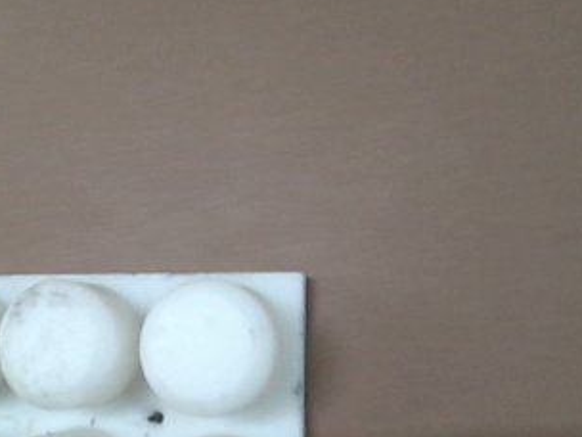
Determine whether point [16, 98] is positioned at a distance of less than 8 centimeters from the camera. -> nope
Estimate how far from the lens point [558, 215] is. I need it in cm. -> roughly 15.7 centimeters
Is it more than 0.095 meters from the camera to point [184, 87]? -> yep
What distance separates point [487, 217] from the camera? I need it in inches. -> roughly 6.3 inches
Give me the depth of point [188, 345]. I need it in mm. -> roughly 150 millimeters
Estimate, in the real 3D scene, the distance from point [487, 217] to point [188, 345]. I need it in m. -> roughly 0.067 meters
